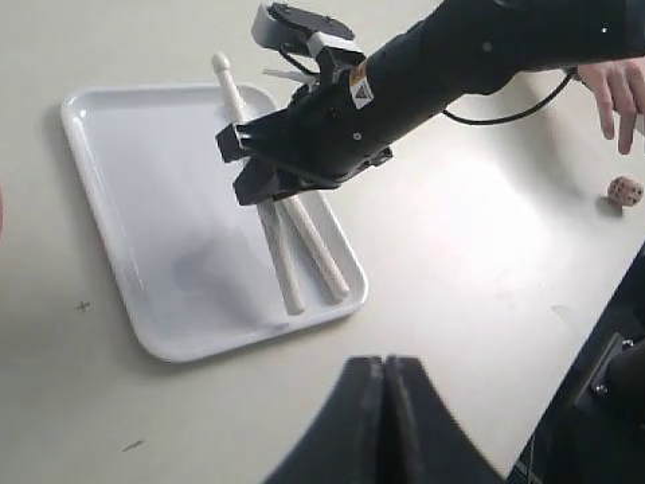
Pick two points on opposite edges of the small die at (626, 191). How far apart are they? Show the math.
Physical size ≈ 3.6 cm
Edges: (608, 191), (642, 191)
Apparent size = 642 − 608 = 34 px
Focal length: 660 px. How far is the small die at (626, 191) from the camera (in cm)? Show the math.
Depth = focal length × physical size ÷ apparent size = 660 × 3.6 ÷ 34 = 69.9 cm
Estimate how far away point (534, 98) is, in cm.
79.5
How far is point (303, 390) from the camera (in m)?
0.48
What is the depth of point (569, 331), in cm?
60.9
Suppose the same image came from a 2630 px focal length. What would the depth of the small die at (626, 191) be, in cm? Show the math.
Depth = focal length × physical size ÷ apparent size = 2630 × 3.6 ÷ 34 = 278.5 cm
